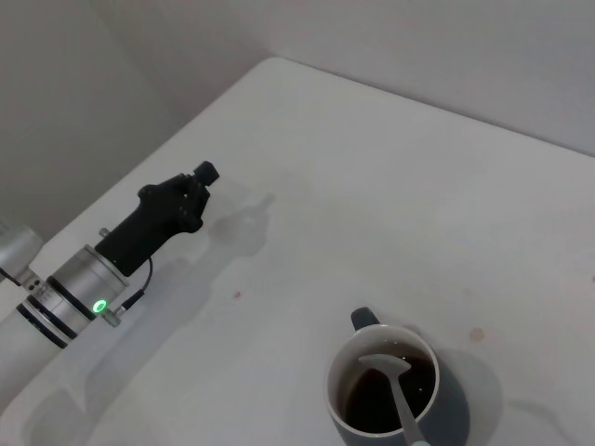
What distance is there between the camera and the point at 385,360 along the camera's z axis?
419 mm

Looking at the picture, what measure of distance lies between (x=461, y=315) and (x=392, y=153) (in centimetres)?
22.3

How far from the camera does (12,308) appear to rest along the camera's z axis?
73.5 cm

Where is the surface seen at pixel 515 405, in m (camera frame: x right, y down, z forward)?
(0.151, 0.130, 0.407)

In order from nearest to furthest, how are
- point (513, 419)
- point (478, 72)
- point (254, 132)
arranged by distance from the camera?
1. point (513, 419)
2. point (478, 72)
3. point (254, 132)

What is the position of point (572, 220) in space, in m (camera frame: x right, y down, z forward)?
(0.227, -0.004, 0.481)

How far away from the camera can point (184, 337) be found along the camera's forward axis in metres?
0.580

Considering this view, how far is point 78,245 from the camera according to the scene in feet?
2.522

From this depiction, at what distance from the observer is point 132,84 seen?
5.335ft

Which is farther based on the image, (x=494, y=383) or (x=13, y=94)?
(x=13, y=94)

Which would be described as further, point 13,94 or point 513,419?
point 13,94

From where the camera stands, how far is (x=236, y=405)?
19.82 inches

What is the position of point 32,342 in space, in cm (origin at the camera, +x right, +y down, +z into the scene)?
(-23.7, 10.3, 49.6)

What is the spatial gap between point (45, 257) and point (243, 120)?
0.333 m

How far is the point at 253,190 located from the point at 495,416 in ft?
1.271

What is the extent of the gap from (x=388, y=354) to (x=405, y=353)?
0.015 metres

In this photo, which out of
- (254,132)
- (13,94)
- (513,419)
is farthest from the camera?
(13,94)

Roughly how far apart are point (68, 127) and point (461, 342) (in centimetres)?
136.1

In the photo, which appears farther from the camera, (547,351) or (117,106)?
(117,106)

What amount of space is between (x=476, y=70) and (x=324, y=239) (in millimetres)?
222

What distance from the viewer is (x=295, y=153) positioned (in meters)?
0.700

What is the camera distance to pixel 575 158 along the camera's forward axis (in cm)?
51.8

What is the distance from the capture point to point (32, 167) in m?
1.485
